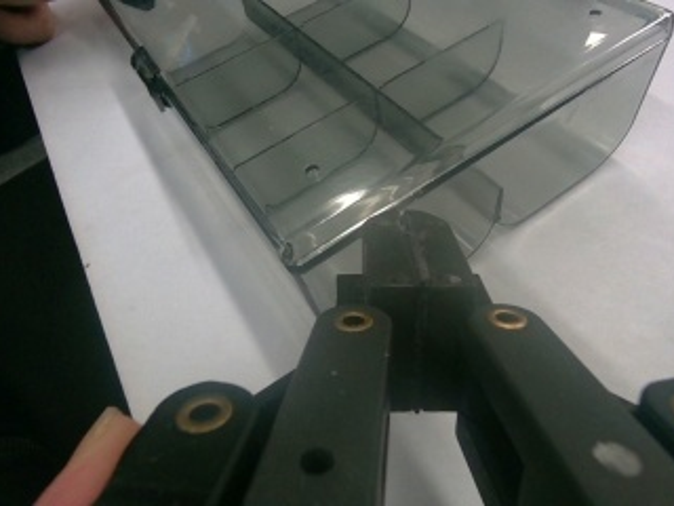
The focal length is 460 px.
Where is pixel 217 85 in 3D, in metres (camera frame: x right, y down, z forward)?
(-0.055, -0.078, 0.217)

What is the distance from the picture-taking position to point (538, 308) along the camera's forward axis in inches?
4.98

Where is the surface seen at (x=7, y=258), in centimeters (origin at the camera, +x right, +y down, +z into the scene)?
(-18.8, 0.3, 27.4)

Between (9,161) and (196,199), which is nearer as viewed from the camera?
(196,199)

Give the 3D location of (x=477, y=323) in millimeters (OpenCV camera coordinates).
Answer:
(22, 11, 70)

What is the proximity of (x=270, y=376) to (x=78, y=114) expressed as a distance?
0.178 m

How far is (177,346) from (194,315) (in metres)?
0.011

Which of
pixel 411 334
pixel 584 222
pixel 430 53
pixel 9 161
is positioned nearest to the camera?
pixel 411 334

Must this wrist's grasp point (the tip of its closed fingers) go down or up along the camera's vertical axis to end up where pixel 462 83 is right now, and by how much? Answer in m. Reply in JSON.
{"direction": "up", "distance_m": 0.077}

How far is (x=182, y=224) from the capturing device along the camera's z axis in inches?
6.81

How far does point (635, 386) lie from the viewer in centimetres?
10.9

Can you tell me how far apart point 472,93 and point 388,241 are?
0.391 ft

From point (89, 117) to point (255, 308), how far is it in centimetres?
15.0

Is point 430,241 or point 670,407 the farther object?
point 430,241

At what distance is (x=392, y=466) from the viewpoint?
0.112m

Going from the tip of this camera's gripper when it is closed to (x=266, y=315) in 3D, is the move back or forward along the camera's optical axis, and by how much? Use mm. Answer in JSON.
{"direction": "forward", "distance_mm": 32}

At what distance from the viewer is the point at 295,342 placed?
5.34 inches

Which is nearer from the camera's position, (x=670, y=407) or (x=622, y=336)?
(x=670, y=407)

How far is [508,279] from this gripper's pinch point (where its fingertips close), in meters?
0.041

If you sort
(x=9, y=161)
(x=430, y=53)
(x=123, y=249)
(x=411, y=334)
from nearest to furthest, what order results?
(x=411, y=334)
(x=123, y=249)
(x=430, y=53)
(x=9, y=161)

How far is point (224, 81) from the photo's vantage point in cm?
21.8

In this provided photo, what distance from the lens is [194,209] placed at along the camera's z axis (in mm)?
176

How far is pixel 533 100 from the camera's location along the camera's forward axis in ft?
0.402

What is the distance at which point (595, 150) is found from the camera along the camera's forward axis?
0.154 metres

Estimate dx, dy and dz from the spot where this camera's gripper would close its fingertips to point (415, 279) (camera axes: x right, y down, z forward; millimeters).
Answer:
(-3, -2, -32)

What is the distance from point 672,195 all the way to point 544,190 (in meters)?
0.039
